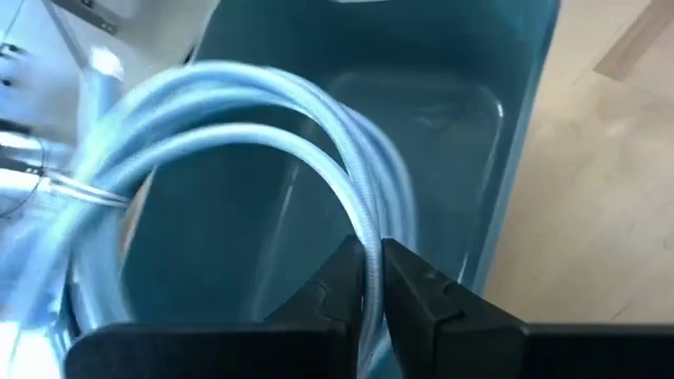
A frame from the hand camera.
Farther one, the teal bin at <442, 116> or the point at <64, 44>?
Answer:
the point at <64, 44>
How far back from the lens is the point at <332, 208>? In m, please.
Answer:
0.195 m
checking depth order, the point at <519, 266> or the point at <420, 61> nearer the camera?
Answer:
the point at <519, 266>
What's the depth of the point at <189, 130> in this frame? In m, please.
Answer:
0.131 m
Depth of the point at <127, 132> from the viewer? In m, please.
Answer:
0.118 m
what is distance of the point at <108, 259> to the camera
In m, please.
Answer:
0.119 m
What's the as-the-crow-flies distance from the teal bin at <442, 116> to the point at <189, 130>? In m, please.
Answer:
0.120 m
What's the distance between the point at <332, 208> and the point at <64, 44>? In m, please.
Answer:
3.705 m
